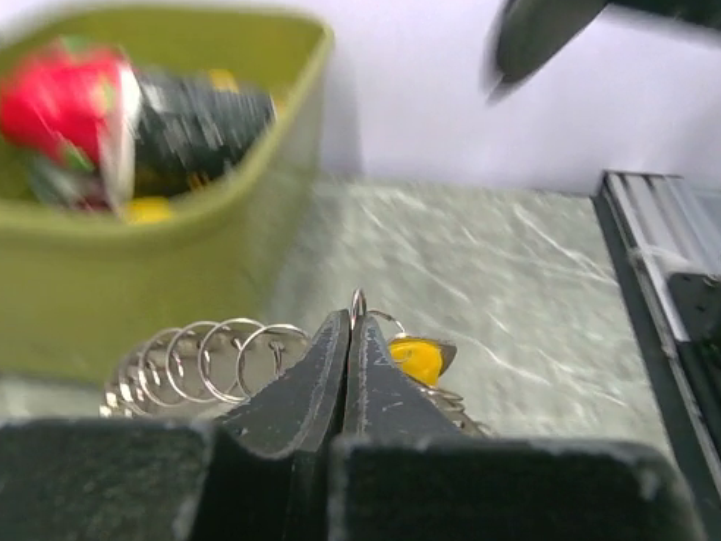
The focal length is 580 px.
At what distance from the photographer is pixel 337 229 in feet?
1.883

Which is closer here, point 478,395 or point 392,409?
point 392,409

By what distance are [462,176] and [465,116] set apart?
0.079 meters

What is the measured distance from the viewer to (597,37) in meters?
0.575

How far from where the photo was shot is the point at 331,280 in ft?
1.686

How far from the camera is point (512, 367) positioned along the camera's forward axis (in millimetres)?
441

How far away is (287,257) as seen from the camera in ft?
1.762

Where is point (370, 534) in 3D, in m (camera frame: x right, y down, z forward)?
(0.001, 0.014, 0.030)

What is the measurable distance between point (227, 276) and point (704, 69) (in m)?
0.543

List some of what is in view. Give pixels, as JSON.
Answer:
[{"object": "yellow key", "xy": [418, 357]}]

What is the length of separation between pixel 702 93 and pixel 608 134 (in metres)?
0.102

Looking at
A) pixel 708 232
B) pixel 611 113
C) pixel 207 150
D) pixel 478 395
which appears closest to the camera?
pixel 207 150

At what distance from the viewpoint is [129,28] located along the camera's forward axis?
1.927 ft

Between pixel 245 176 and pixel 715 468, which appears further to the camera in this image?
pixel 715 468

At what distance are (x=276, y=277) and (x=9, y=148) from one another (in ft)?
0.834

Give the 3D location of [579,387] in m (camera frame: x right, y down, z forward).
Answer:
(0.164, 0.088, 0.426)

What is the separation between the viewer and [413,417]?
0.272 feet

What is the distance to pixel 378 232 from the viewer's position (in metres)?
0.572
